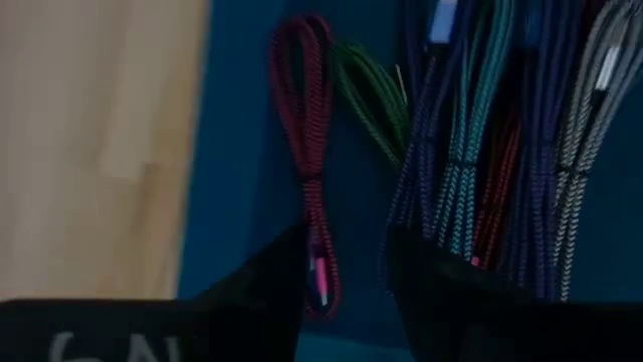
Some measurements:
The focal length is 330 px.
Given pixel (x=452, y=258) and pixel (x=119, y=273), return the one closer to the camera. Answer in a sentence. Between pixel (x=452, y=258) and pixel (x=119, y=273), the lens is nearest to pixel (x=452, y=258).
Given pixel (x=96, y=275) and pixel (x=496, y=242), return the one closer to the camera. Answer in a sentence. Between pixel (x=96, y=275) and pixel (x=496, y=242), the lens is nearest to pixel (x=496, y=242).
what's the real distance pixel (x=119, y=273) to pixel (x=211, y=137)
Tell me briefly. The Euclidean distance from pixel (x=119, y=273) to pixel (x=211, y=137) measures 9.7 centimetres.
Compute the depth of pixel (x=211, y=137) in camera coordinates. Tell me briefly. The depth at pixel (x=211, y=137) is 16.7 centimetres.
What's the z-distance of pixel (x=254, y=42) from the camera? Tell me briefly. From the lens, pixel (x=254, y=42) is about 15.8 centimetres away.
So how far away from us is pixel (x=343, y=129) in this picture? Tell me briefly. The range from the camera to pixel (x=343, y=129) is 16.5 centimetres.
